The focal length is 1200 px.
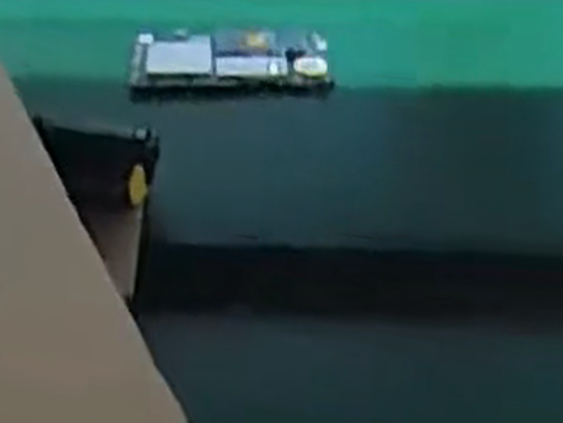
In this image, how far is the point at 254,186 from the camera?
28.10 inches

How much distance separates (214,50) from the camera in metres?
0.749

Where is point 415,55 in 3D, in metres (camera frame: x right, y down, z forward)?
(0.084, -0.098, 0.761)

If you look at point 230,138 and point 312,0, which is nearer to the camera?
point 230,138

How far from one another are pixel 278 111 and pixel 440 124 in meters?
0.101

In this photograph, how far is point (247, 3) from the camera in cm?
80.7

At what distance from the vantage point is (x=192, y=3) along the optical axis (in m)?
0.806

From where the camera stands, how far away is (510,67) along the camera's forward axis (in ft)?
2.469

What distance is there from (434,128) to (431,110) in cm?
1.2

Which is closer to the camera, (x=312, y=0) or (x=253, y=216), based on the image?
(x=253, y=216)

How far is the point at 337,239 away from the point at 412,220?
1.98 inches

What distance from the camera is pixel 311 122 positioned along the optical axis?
0.729m

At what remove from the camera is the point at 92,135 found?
0.613 metres

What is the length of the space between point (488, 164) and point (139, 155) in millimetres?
242

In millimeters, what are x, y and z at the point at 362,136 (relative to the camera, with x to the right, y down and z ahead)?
(49, -46, 737)

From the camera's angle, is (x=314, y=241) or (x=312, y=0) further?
(x=312, y=0)

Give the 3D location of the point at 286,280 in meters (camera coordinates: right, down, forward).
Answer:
(0.003, 0.041, 0.719)

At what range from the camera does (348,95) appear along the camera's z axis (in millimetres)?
734

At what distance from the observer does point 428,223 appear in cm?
75.2

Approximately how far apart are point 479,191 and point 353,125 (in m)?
0.089
